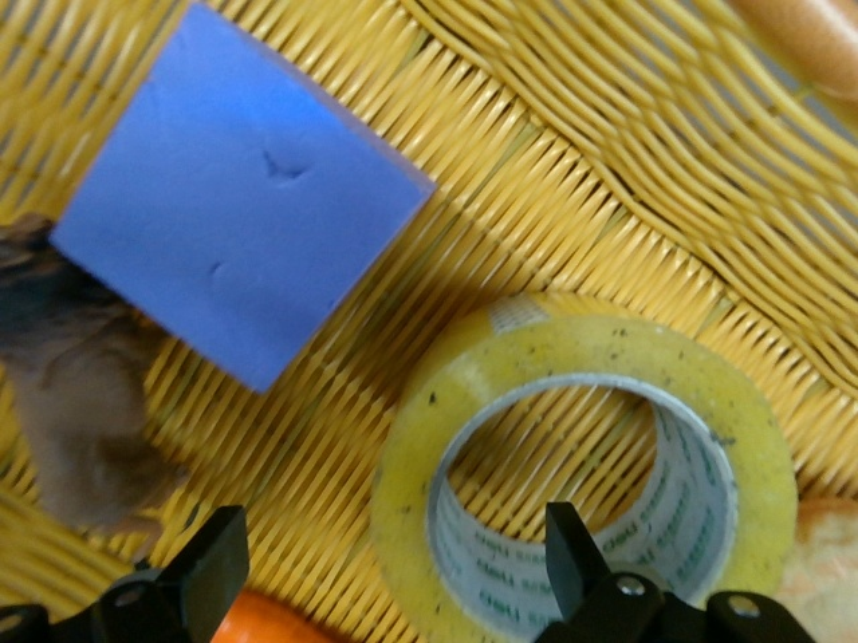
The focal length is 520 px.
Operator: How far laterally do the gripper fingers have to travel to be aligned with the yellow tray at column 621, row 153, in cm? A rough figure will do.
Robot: Probably 6 cm right.
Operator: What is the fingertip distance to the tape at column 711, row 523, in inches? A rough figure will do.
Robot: Close to 4 in.
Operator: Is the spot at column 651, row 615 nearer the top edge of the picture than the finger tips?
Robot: No.
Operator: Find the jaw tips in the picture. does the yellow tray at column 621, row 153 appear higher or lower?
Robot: The yellow tray at column 621, row 153 is higher in the picture.
